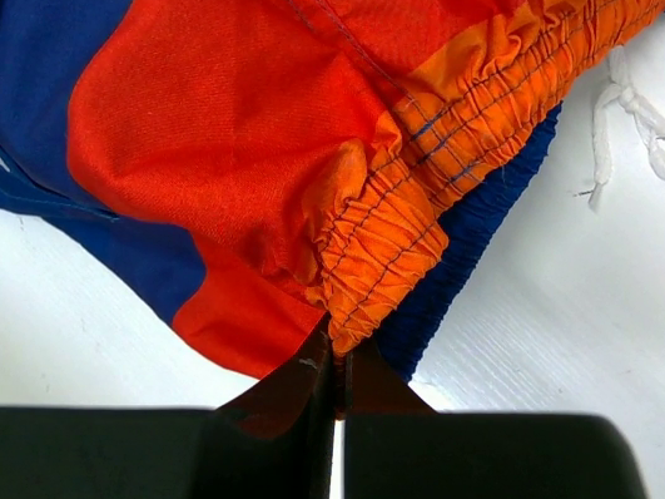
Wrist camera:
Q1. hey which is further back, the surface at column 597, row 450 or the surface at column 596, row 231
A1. The surface at column 596, row 231.

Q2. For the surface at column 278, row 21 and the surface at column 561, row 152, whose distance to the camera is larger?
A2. The surface at column 561, row 152.

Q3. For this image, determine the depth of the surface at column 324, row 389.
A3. 8.8 cm.

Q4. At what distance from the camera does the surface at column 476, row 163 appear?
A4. 14.4 cm.

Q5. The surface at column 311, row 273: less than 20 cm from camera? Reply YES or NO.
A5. YES.

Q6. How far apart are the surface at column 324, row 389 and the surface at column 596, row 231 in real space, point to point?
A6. 17.7 cm.

